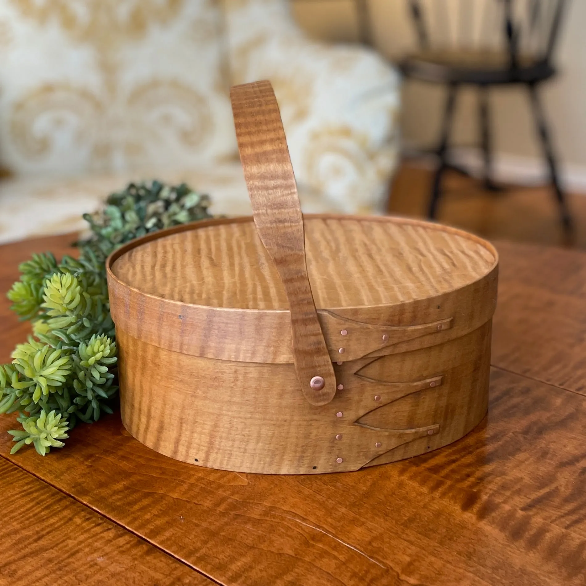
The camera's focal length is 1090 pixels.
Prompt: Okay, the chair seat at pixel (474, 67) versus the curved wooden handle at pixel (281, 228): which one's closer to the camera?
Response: the curved wooden handle

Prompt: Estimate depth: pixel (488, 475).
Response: ~82.8 cm

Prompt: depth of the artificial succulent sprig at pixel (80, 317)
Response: ~88.4 cm

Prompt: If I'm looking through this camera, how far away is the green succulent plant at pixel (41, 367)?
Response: ~84.9 cm

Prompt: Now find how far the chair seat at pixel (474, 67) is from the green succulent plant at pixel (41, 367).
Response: ~199.9 cm

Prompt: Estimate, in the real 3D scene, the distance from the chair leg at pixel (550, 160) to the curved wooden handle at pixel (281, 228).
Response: ~221.8 cm

